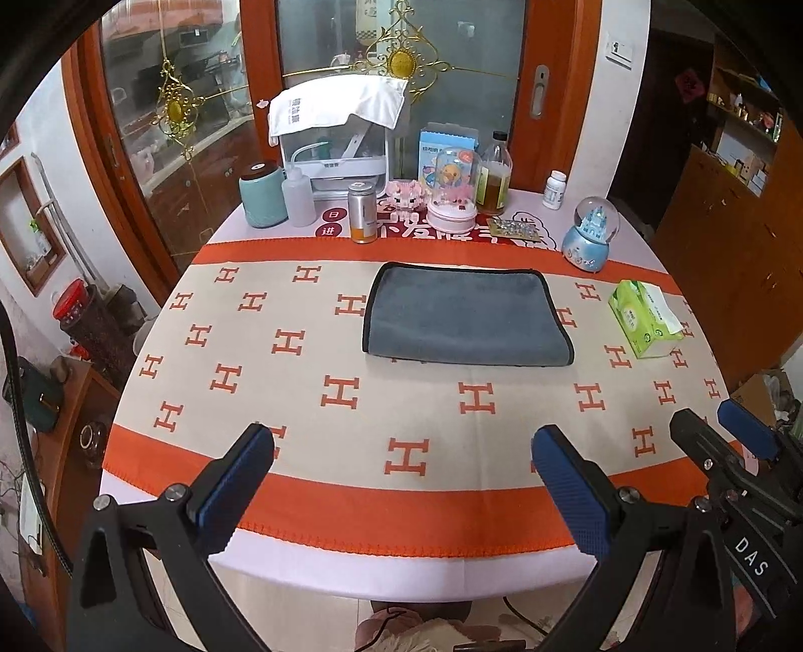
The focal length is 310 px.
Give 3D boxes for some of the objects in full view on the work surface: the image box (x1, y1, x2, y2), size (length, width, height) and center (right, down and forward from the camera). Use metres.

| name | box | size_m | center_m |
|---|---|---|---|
| gray cloth | [363, 263, 574, 367] | [0.288, 0.183, 0.031] | [0.097, -0.022, 0.452] |

